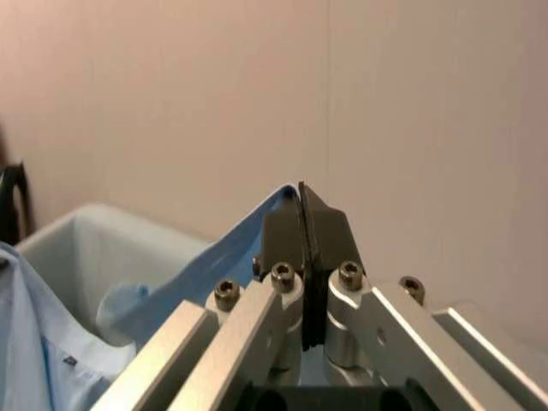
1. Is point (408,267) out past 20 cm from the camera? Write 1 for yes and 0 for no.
1
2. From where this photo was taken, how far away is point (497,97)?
37 cm
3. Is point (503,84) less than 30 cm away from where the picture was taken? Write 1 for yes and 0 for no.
0
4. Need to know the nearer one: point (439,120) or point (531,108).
point (531,108)
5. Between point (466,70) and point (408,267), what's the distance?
24 cm
